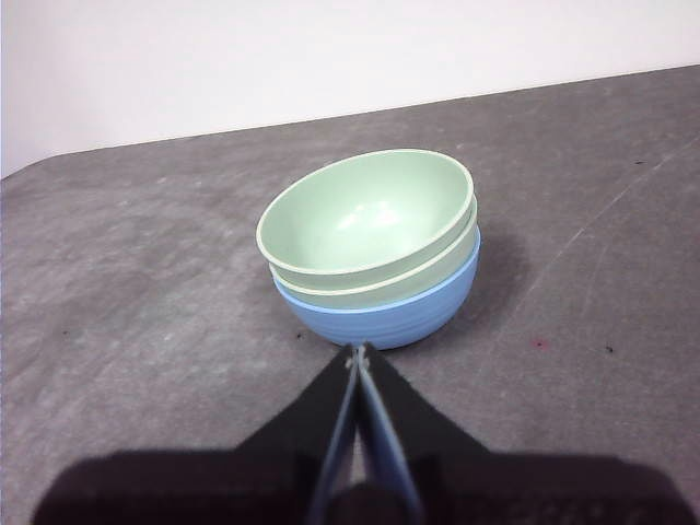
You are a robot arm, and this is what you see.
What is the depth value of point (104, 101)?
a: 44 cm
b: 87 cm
b

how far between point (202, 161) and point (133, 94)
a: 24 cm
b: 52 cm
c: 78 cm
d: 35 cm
a

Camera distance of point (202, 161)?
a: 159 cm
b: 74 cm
b

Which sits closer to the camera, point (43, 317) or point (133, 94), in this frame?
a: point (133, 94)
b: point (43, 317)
b

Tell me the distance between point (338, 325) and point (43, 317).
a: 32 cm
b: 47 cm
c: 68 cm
a

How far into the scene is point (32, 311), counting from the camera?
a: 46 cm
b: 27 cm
a

